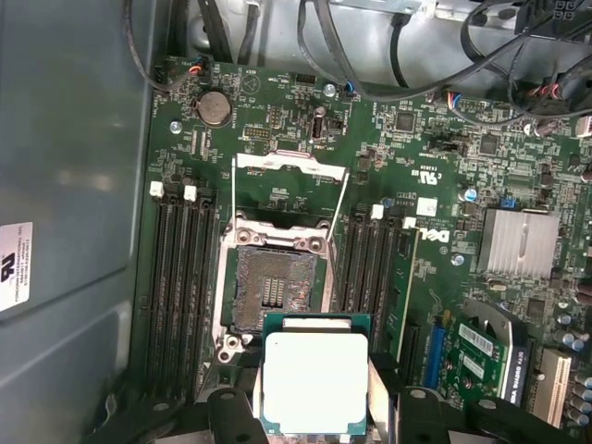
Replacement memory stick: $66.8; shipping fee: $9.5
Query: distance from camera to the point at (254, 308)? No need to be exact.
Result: 10 inches.
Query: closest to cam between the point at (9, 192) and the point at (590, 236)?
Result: The point at (9, 192).
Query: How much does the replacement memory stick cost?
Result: $66.8
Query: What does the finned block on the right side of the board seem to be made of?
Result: Silvery metal, likely aluminum
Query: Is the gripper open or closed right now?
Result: It is closed around the chip it is holding.
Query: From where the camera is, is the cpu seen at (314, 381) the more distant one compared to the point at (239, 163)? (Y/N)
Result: N.
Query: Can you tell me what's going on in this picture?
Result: A gripper holds a square processor chip above an open socket on a green circuit board inside a metal computer case.
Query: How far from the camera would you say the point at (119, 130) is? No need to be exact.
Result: 8 inches.
